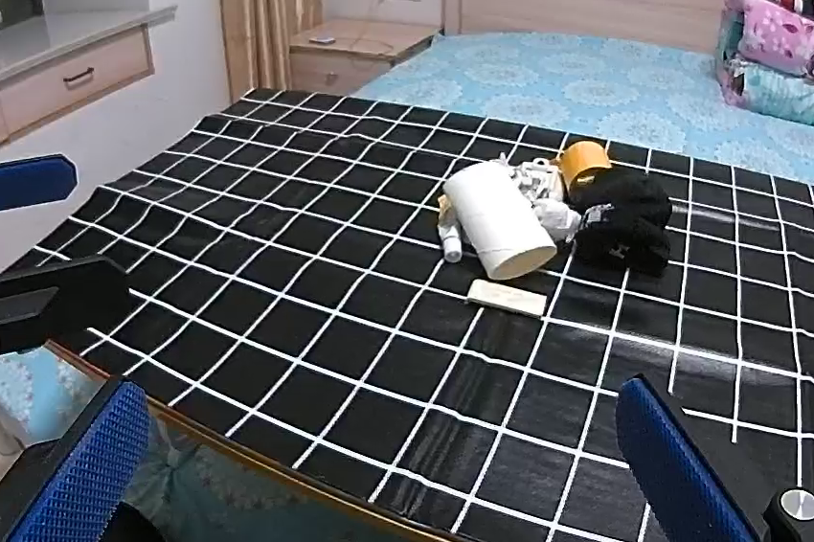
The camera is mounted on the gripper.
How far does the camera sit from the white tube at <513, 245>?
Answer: ~430 millimeters.
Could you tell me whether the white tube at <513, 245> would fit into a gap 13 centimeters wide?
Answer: Yes.
